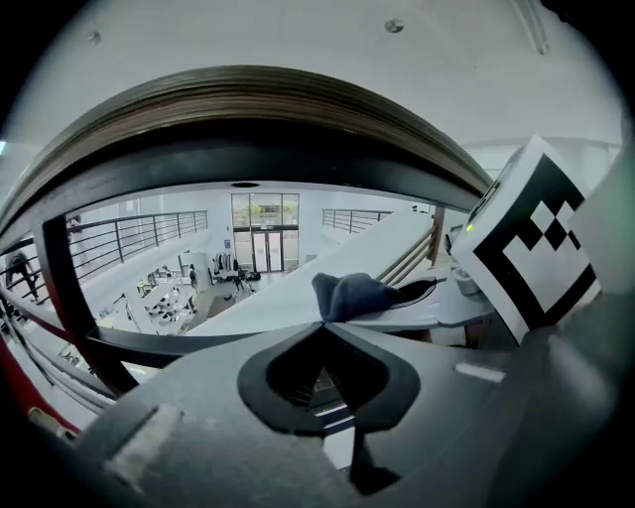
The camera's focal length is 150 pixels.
What's the depth of the surface at (x=227, y=262) in this frame in cm? No need to be exact. Spell it out.
=> six hundred seventy-five centimetres
How far from the camera would you say the surface at (x=198, y=314) is in cm? No need to be exact. Spell it out.
=> four hundred forty-six centimetres
Please estimate how far the surface at (x=226, y=289) lies from the surface at (x=225, y=211). I need it in cm. No need to be exact. Spell it out.
=> three hundred seventy centimetres
what is distance of the surface at (x=355, y=225) to the camera
I need it in cm. No need to be exact. Spell it out.
=> five hundred six centimetres
Is the surface at (x=285, y=290) or the surface at (x=225, y=211) the nearer one?
=> the surface at (x=285, y=290)
Estimate the camera's range to the surface at (x=433, y=221). I need it in cm. No need to be exact. Spell it out.
=> two hundred twenty-five centimetres
